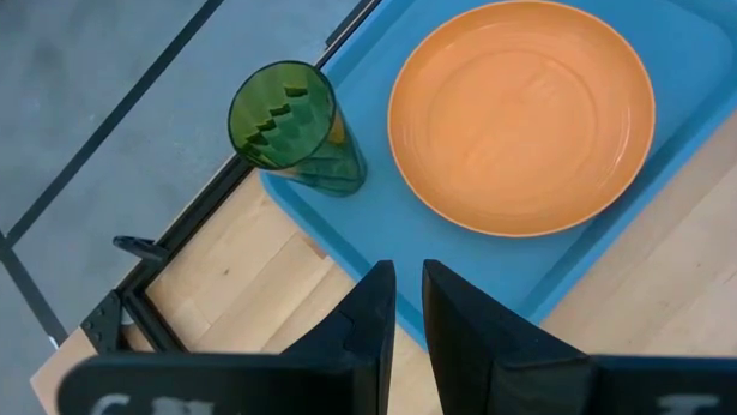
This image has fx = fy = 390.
> Compare the depth of the spot at pixel column 290, row 49 and the spot at pixel column 370, row 35. Which is farther?
the spot at pixel column 290, row 49
> Which has the lower depth value, the spot at pixel column 542, row 86 or the spot at pixel column 92, row 137?
the spot at pixel column 542, row 86
> Which one's further back, the spot at pixel column 157, row 72 or the spot at pixel column 273, row 348?
the spot at pixel column 157, row 72
> Estimate the camera's range to the spot at pixel column 147, row 77. (in m)
1.72 meters
